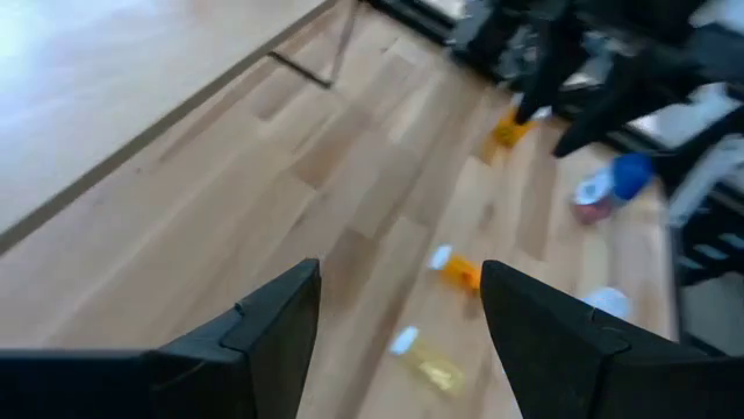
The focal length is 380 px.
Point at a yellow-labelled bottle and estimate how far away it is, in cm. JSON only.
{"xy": [430, 364], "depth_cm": 34.1}
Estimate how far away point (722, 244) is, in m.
0.654
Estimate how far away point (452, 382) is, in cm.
33.8
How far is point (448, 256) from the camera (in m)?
0.406
